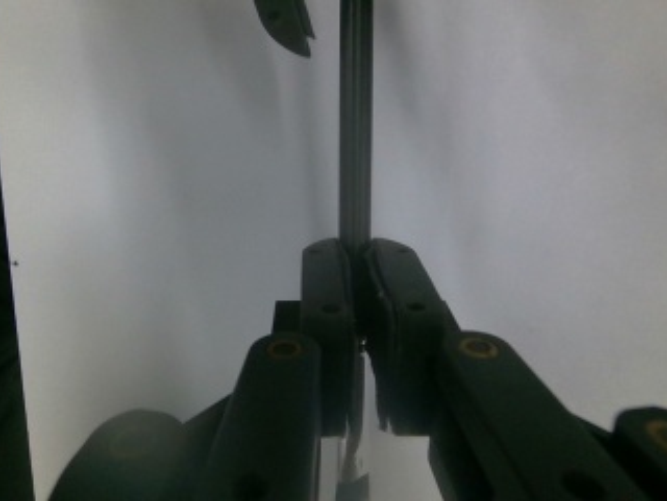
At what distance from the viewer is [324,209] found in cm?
15.7

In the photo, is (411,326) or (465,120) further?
(465,120)

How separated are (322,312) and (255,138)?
0.331ft

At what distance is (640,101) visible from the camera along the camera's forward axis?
0.153 m

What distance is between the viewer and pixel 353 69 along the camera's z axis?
0.086 m

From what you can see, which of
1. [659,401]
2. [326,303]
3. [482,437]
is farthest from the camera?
[659,401]

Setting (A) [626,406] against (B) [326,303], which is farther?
(A) [626,406]

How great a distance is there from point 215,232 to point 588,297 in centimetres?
12.7

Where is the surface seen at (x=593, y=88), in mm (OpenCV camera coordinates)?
(87, -54, 154)

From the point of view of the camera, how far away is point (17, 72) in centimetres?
16.5

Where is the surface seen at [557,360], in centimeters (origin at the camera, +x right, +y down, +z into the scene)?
(7.3, 3.6, 15.1)

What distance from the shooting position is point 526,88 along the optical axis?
155 mm

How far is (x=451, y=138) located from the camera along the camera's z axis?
6.11 inches

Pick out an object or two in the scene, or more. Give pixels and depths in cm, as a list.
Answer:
- rod (355, 126): 8.7 cm

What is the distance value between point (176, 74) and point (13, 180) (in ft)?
0.240

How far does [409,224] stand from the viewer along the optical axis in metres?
0.155

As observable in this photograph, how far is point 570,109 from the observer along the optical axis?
0.154m

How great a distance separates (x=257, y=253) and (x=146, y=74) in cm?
7.8
